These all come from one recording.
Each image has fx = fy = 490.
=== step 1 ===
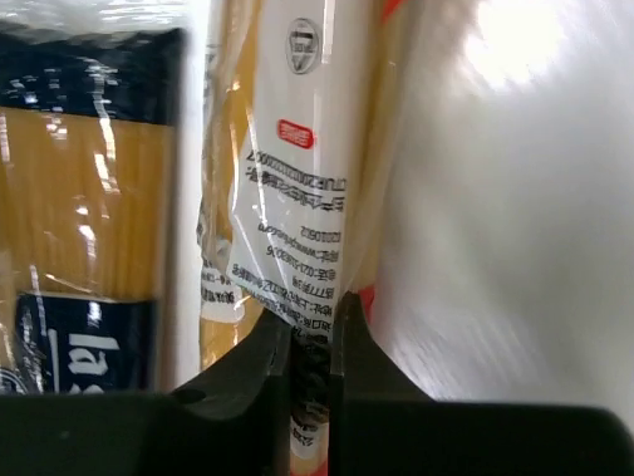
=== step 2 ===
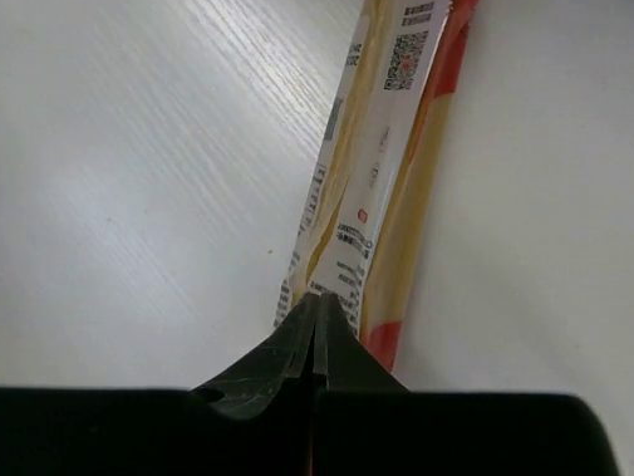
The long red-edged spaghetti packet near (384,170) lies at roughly 20 cm from the camera.
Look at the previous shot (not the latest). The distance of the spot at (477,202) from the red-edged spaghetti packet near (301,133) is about 7 cm.
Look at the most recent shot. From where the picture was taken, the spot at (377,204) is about 20 cm away.
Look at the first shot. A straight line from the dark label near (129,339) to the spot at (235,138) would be 10 cm long.
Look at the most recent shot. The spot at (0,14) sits 26 cm from the camera.
